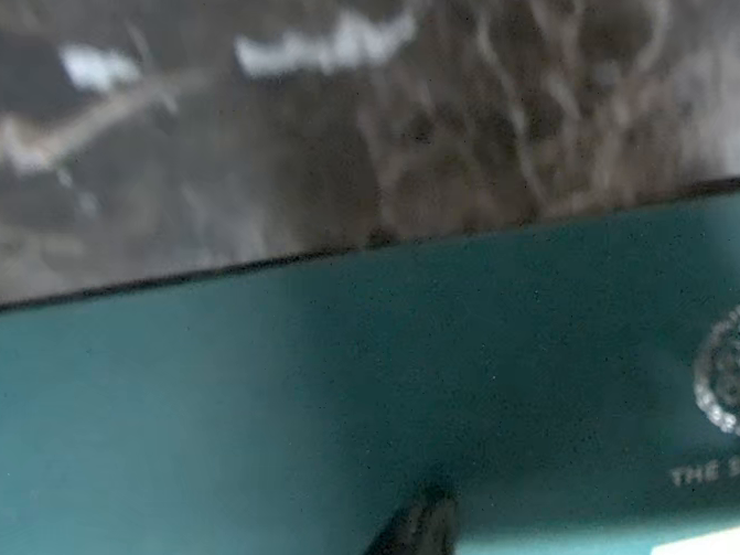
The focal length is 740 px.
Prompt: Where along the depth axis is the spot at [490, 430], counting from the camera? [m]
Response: 0.098 meters

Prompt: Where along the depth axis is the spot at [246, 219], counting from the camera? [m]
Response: 0.090 meters

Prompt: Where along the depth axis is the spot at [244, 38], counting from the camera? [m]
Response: 0.080 meters

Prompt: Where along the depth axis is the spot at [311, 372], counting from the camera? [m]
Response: 0.098 meters

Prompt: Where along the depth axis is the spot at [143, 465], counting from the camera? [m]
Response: 0.107 meters

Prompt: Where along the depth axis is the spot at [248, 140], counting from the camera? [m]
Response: 0.085 meters

